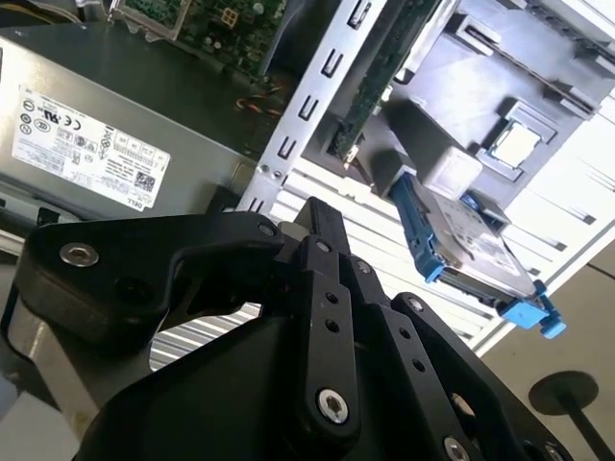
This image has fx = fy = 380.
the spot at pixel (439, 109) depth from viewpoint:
33.7 cm.
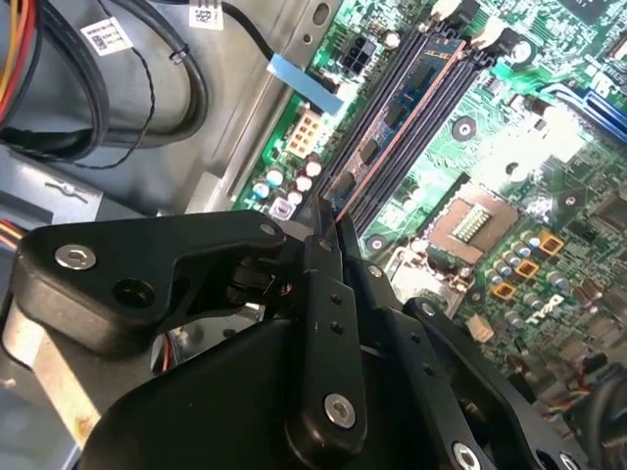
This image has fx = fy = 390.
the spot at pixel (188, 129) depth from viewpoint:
19.4 cm.
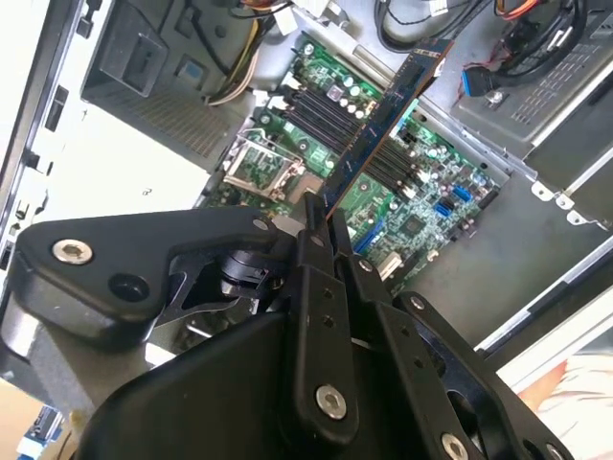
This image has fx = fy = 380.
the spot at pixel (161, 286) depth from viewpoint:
7.3 cm.
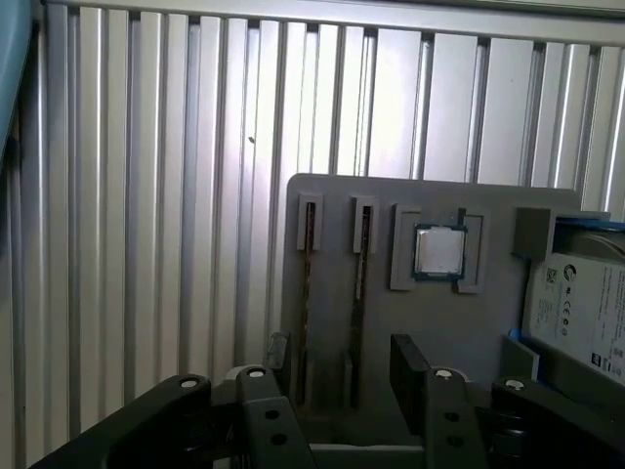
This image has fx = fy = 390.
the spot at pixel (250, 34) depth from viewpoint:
26.0 cm.
